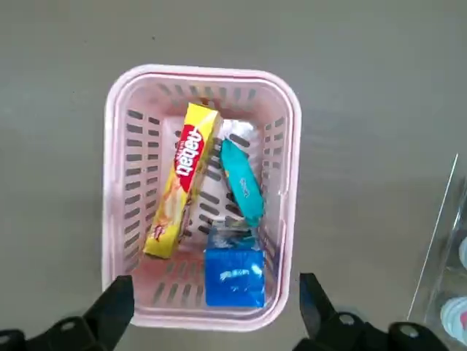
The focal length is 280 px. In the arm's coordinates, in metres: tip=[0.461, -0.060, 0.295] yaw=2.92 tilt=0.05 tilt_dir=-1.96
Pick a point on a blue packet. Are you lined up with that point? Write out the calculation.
Blue packet: at (234, 256)
Spot straight below the gripper: (228, 199)
Offset right in the image ~ 0.010 m
Offset up in the image ~ -0.031 m
Image right, in the arm's axes = (cos(yaw), sin(yaw)) = (cos(2.92), sin(2.92)) = (-0.976, 0.220)
Image up, in the arm's axes = (-sin(yaw), cos(yaw)) = (-0.220, -0.976)
Move = offset right * image right + offset up * image up = 0.010 * (-0.976, 0.220) + (-0.031) * (-0.220, -0.976) = (-0.003, 0.032) m
Target = tip + move = (0.461, -0.060) + (-0.003, 0.032) = (0.458, -0.028) m
Length of the move = sqrt((-0.003)**2 + 0.032**2) = 0.032 m
Lined up (within 0.02 m)? 0.032 >= 0.02, so no
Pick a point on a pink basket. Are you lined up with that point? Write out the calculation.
Pink basket: at (148, 98)
Spot straight below the gripper: (228, 199)
Offset right in the image ~ -0.093 m
Offset up in the image ~ 0.138 m
Image right, in the arm's axes = (cos(yaw), sin(yaw)) = (cos(2.92), sin(2.92)) = (-0.976, 0.220)
Image up, in the arm's axes = (-sin(yaw), cos(yaw)) = (-0.220, -0.976)
Move = offset right * image right + offset up * image up = -0.093 * (-0.976, 0.220) + 0.138 * (-0.220, -0.976) = (0.060, -0.155) m
Target = tip + move = (0.461, -0.060) + (0.060, -0.155) = (0.521, -0.215) m
Length of the move = sqrt(0.060**2 + (-0.155)**2) = 0.166 m
Lined up (within 0.02 m)? 0.166 >= 0.02, so no
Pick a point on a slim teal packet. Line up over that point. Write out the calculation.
Slim teal packet: at (242, 182)
Spot straight below the gripper: (228, 199)
Offset right in the image ~ 0.022 m
Offset up in the image ~ 0.031 m
Image right, in the arm's axes = (cos(yaw), sin(yaw)) = (cos(2.92), sin(2.92)) = (-0.976, 0.220)
Image up, in the arm's axes = (-sin(yaw), cos(yaw)) = (-0.220, -0.976)
Move = offset right * image right + offset up * image up = 0.022 * (-0.976, 0.220) + 0.031 * (-0.220, -0.976) = (-0.028, -0.025) m
Target = tip + move = (0.461, -0.060) + (-0.028, -0.025) = (0.433, -0.085) m
Length of the move = sqrt((-0.028)**2 + (-0.025)**2) = 0.038 m
Already lined up (within 0.02 m)? 0.038 >= 0.02, so no
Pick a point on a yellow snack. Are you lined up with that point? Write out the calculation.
Yellow snack: at (201, 123)
Spot straight below the gripper: (228, 199)
Offset right in the image ~ -0.029 m
Offset up in the image ~ 0.107 m
Image right, in the arm's axes = (cos(yaw), sin(yaw)) = (cos(2.92), sin(2.92)) = (-0.976, 0.220)
Image up, in the arm's axes = (-sin(yaw), cos(yaw)) = (-0.220, -0.976)
Move = offset right * image right + offset up * image up = -0.029 * (-0.976, 0.220) + 0.107 * (-0.220, -0.976) = (0.005, -0.111) m
Target = tip + move = (0.461, -0.060) + (0.005, -0.111) = (0.466, -0.171) m
Length of the move = sqrt(0.005**2 + (-0.111)**2) = 0.111 m
Lined up (within 0.02 m)? 0.111 >= 0.02, so no
